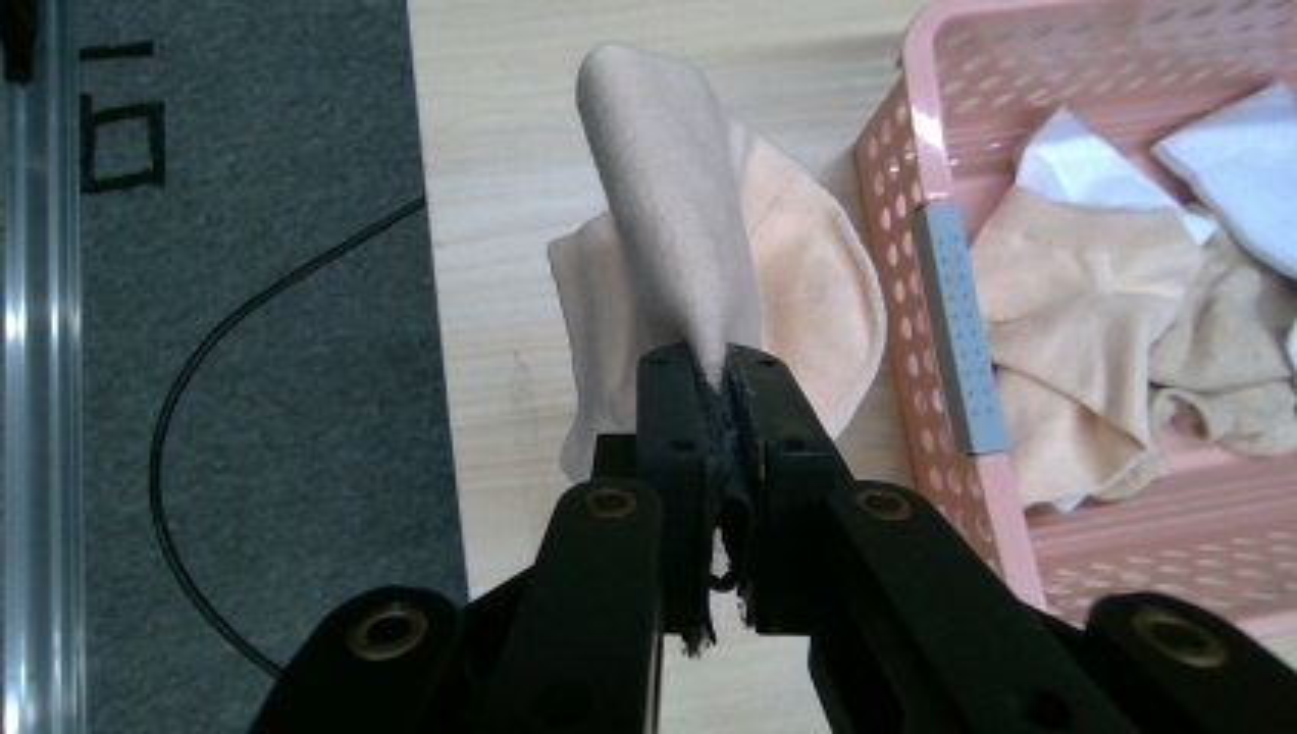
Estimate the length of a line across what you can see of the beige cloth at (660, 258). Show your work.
Physical size: about 7.6 cm
Edges: (552, 265), (860, 246)
Size in the image = sqrt((860 - 552)^2 + (265 - 246)^2) = 309 px
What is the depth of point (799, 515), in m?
0.079
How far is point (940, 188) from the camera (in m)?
0.206
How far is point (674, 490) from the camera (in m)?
0.079
